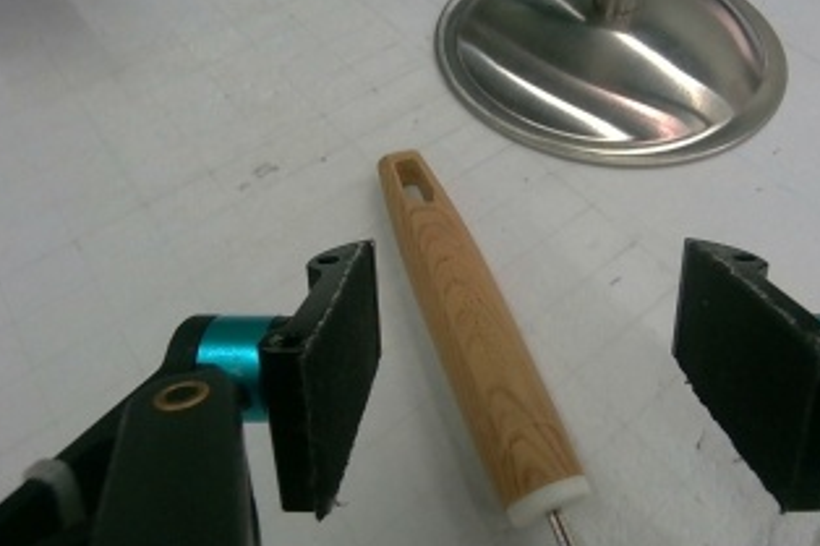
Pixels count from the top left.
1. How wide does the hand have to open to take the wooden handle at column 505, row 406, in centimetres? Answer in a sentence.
The real-world width of the wooden handle at column 505, row 406 is close to 2.1 cm.
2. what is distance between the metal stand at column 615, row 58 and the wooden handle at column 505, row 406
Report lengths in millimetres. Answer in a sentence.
The wooden handle at column 505, row 406 lies at a distance from the metal stand at column 615, row 58 of about 153 mm.
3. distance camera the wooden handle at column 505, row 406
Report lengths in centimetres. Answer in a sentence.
The distance from the camera to the wooden handle at column 505, row 406 is 12.9 cm.
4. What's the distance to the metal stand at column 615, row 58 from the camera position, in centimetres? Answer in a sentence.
From the lens, the metal stand at column 615, row 58 is about 22.1 cm away.
